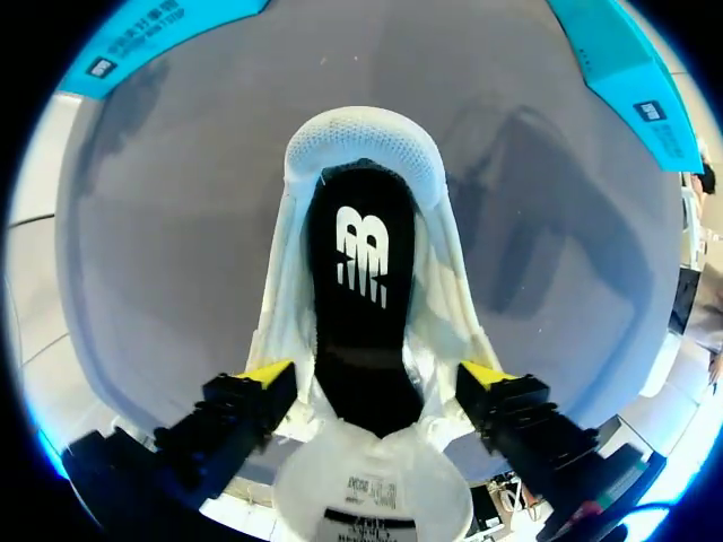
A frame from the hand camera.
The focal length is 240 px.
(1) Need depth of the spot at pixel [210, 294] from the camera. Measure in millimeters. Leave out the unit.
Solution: 171
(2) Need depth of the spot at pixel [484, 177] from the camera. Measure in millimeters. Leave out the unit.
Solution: 166
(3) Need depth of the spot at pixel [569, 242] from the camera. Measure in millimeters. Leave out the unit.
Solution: 185
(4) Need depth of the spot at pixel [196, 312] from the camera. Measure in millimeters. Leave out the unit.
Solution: 174
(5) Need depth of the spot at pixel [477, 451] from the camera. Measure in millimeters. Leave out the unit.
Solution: 246
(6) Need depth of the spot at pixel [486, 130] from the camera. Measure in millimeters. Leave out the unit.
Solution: 156
